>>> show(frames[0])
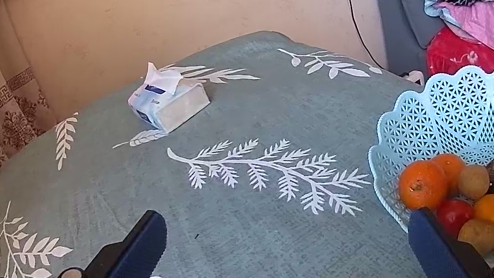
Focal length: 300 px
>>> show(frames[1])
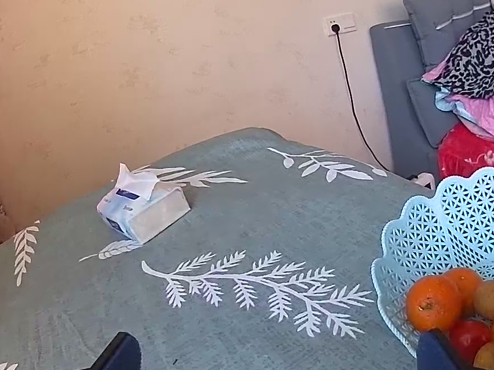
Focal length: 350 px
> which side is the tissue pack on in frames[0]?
Left
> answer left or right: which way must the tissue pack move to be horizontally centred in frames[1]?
Right
